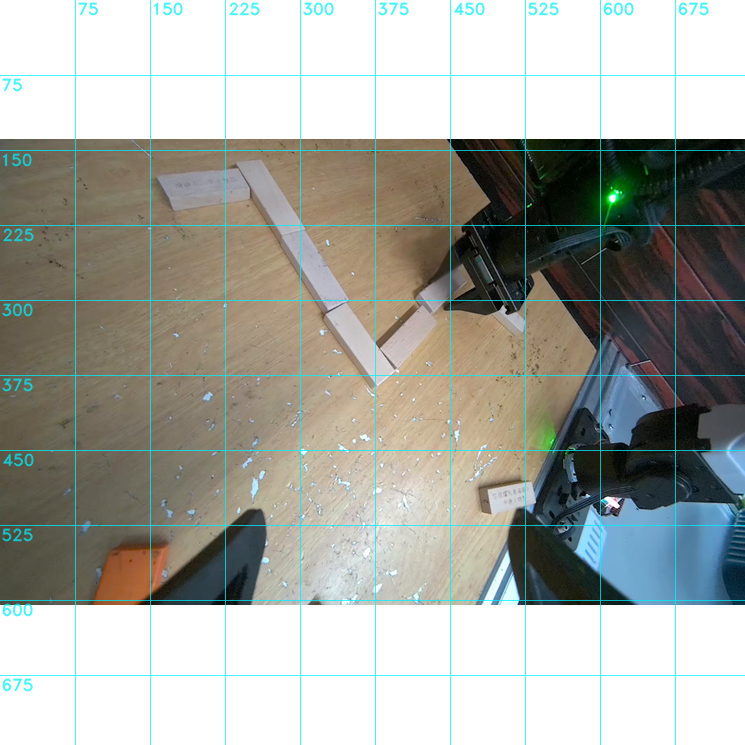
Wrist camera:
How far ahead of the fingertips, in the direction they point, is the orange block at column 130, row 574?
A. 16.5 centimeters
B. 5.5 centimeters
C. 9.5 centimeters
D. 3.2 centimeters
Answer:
D
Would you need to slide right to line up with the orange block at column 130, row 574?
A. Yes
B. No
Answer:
B
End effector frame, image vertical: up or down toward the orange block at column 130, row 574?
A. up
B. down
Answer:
B
